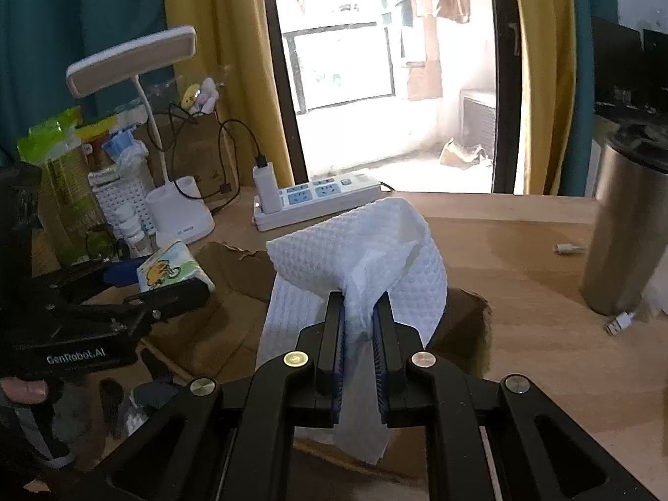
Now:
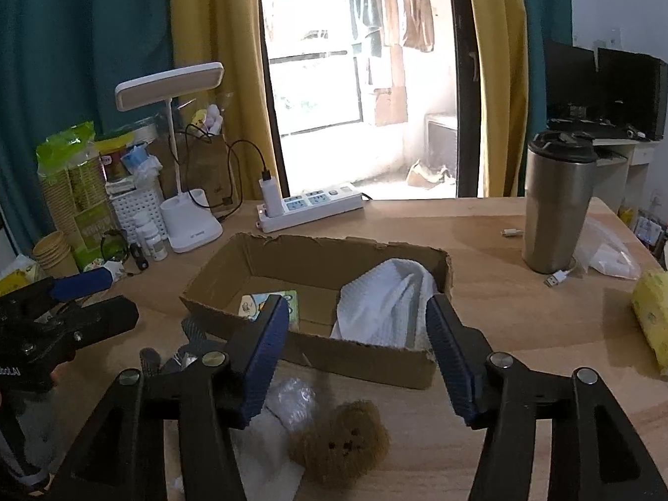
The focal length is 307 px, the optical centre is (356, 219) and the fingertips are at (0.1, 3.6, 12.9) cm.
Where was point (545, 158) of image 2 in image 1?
[630, 162]
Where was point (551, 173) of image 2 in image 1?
[635, 184]
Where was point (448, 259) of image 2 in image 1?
[487, 312]
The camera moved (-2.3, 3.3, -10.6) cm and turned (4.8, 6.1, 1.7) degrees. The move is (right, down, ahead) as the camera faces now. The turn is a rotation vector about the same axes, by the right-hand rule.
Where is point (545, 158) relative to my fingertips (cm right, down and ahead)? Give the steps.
Match in image 1: (630, 162)
Lens distortion: too large to triangulate
Depth by eye ≈ 27.6 cm
Right of the camera ≈ 19.9 cm
Down from the camera ≈ -6.4 cm
Offset = (right, down, depth) - fingertips = (19.9, -6.4, 27.6) - (0.1, 3.6, 12.9) = (19.8, -10.0, 14.7) cm
If I closed now, would that point be between the fingertips? no
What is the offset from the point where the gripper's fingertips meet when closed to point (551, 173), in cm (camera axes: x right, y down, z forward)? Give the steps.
Match in image 1: (635, 184)
Lens distortion: large, but it has little effect on this depth
Corrected for the turn = (635, 184) rotated by (-4.8, -6.1, -1.7) degrees = (578, 205)
Shift in y = 205 - 173 = 32 px
Pixels from centre = 205 - 219 = -14 px
Depth = (focal length × move down - pixels from centre × move ahead) / shift = (307 × 3.3 - (-14) × (-10.6)) / 32 = (1013.1 - 148.4) / 32 = 864.7 / 32 = 27.0 cm
Right of the camera ≈ 20.3 cm
Down from the camera ≈ -4.8 cm
Offset = (right, down, depth) - fingertips = (20.3, -4.8, 27.0) - (0.1, 3.6, 12.9) = (20.2, -8.4, 14.1) cm
If I closed now, would that point be between the fingertips? no
